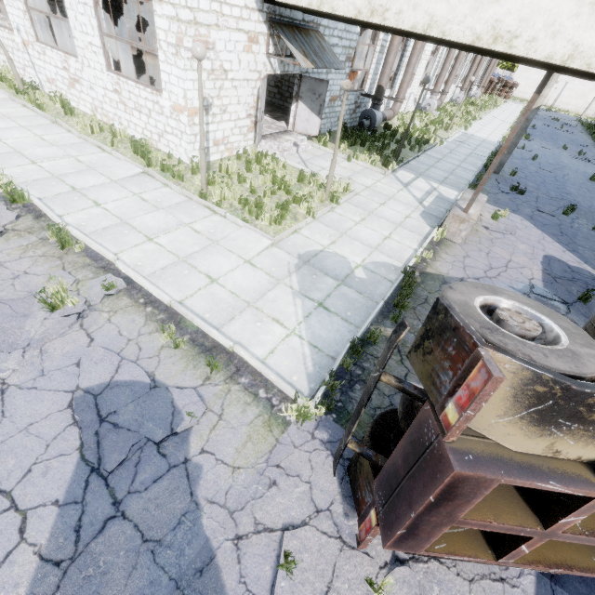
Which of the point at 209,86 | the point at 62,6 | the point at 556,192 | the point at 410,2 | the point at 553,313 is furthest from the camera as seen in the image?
the point at 62,6

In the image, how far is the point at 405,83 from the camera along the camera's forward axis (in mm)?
19266

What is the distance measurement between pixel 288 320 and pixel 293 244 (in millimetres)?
2645

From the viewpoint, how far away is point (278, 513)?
352 cm

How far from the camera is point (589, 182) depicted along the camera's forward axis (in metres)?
18.8

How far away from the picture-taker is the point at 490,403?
2135 millimetres

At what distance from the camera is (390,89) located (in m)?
20.7

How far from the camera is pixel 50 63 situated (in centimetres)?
1176

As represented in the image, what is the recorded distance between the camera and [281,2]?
903 centimetres

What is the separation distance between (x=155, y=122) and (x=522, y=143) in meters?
28.5

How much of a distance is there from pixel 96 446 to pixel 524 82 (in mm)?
88102

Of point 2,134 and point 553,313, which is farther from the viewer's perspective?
point 2,134

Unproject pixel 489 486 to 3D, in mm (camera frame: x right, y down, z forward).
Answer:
(1328, 1309, 2059)

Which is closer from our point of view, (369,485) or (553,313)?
(553,313)

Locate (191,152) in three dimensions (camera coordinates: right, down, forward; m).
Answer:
(-3.53, -4.79, 9.87)

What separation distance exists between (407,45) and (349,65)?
786cm

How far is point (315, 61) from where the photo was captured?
1053 centimetres

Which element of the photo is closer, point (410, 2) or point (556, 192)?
point (410, 2)

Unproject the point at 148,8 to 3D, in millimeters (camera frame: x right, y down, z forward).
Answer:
(-9420, -18224, 18781)

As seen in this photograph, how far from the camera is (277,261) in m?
7.07

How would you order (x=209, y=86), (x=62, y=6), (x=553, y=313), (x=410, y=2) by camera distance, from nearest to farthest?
(x=553, y=313)
(x=410, y=2)
(x=209, y=86)
(x=62, y=6)

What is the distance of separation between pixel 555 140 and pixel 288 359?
127 feet

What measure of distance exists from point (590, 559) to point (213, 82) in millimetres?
12490
